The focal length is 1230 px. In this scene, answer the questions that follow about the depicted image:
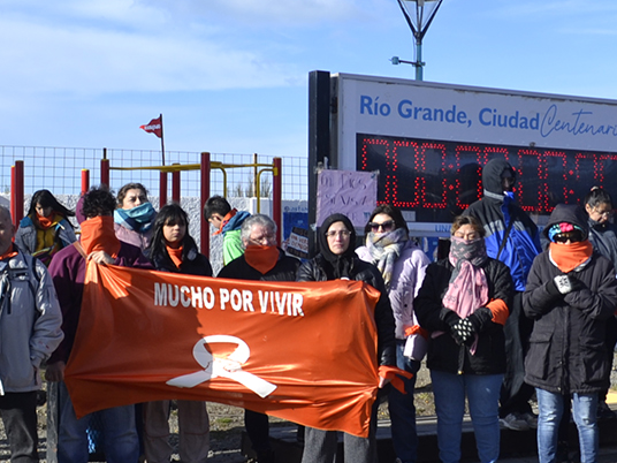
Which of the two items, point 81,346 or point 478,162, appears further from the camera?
point 478,162

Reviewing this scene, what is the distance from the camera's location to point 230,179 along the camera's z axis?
2097 centimetres

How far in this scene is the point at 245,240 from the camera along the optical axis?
8.88m

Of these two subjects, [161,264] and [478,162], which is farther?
[478,162]

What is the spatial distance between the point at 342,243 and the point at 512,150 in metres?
6.88

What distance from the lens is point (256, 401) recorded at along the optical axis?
26.8 feet

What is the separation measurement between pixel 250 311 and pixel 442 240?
3551 mm

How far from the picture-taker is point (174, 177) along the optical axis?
1997cm

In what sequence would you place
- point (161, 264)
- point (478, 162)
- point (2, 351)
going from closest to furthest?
point (2, 351), point (161, 264), point (478, 162)

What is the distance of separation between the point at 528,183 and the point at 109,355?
25.6ft

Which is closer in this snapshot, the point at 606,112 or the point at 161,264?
the point at 161,264

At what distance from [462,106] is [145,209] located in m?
6.54

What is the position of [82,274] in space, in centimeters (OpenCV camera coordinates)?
(-144, 28, 835)

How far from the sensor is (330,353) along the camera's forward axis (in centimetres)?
815

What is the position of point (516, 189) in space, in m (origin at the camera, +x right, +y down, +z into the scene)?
(1.99, -0.41, 11.71)

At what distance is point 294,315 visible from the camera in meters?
8.27

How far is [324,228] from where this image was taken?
8428mm

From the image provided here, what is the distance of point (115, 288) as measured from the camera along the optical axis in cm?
835

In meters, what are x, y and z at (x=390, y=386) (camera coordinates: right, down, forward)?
(0.55, 1.03, 8.20)

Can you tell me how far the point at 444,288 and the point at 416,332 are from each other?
1.18ft

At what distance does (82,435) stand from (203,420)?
1099 mm

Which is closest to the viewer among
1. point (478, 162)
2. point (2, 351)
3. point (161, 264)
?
point (2, 351)

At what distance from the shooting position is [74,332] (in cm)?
820
